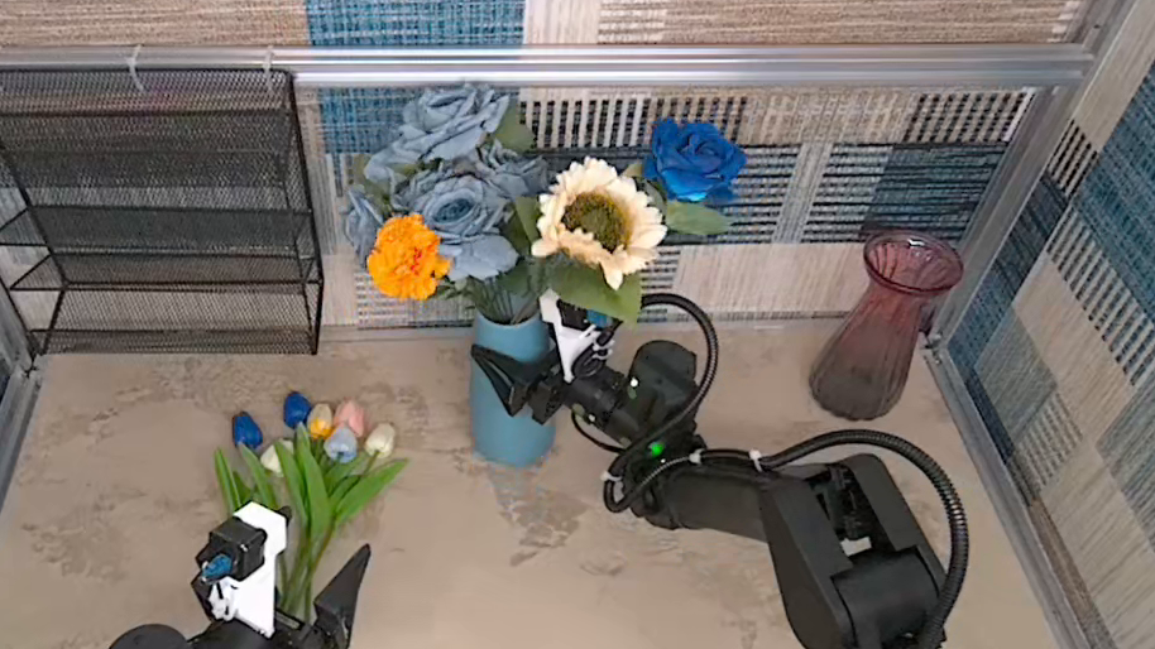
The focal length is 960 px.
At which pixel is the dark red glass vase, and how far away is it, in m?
(864, 370), 1.081 m
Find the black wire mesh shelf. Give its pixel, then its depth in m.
(124, 208), 1.122 m
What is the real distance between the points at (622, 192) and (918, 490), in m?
0.586
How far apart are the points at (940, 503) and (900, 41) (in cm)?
61.9
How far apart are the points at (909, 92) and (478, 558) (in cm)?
69.1
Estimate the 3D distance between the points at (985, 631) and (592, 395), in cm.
46.7
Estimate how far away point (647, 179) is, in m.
0.728
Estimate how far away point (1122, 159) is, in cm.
94.7
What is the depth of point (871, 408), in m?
1.129
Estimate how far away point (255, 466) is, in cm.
106.4
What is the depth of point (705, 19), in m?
0.968
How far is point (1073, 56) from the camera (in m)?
0.967
